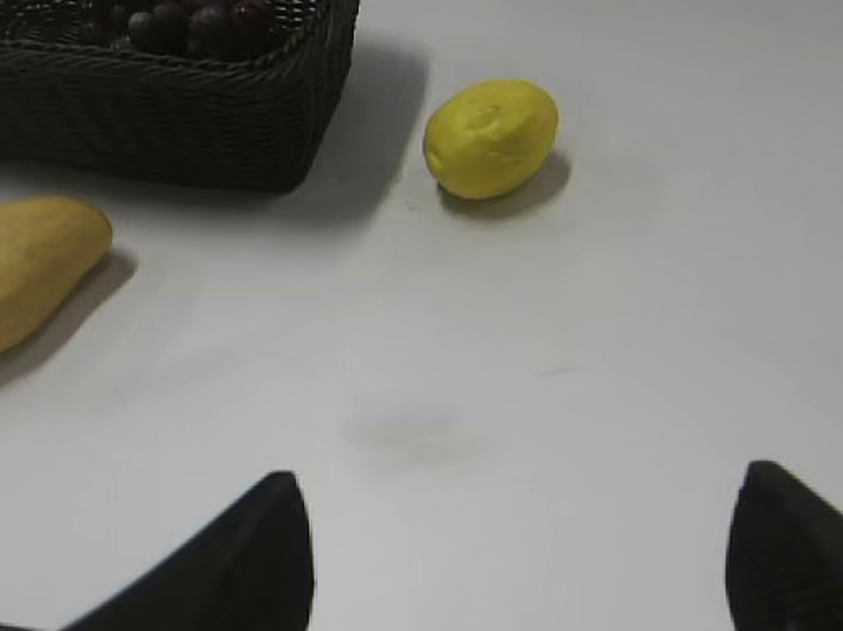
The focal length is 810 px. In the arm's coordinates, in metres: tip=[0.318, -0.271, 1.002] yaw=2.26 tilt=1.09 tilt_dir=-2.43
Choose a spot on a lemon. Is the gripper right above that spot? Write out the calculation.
Lemon: pixel (488, 137)
Going straight down, the gripper lands: below the picture
Error right in the picture ≈ -0.019 m
Error up in the picture ≈ 0.311 m
Picture right, in the arm's axes = (cos(yaw), sin(yaw)) = (cos(2.26), sin(2.26)) = (-0.636, 0.772)
Picture up, in the arm's axes = (-sin(yaw), cos(yaw)) = (-0.772, -0.636)
Move = error right × picture right + error up × picture up = -0.019 × (-0.636, 0.772) + 0.311 × (-0.772, -0.636) = (-0.228, -0.212) m
New position = tip + move = (0.318, -0.271) + (-0.228, -0.212) = (0.090, -0.483) m
Distance to move = √((-0.228)² + (-0.212)²) = 0.311 m
Lined up (within 0.02 m)? 0.311 ≥ 0.02, so no
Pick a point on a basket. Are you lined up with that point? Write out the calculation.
Basket: pixel (182, 101)
Going straight down, the gripper lands: below the picture
Error right in the picture ≈ -0.166 m
Error up in the picture ≈ 0.296 m
Picture right, in the arm's axes = (cos(yaw), sin(yaw)) = (cos(2.26), sin(2.26)) = (-0.636, 0.772)
Picture up, in the arm's axes = (-sin(yaw), cos(yaw)) = (-0.772, -0.636)
Move = error right × picture right + error up × picture up = -0.166 × (-0.636, 0.772) + 0.296 × (-0.772, -0.636) = (-0.123, -0.316) m
New position = tip + move = (0.318, -0.271) + (-0.123, -0.316) = (0.195, -0.587) m
Distance to move = √((-0.123)² + (-0.316)²) = 0.339 m
Lined up (within 0.02 m)? 0.339 ≥ 0.02, so no
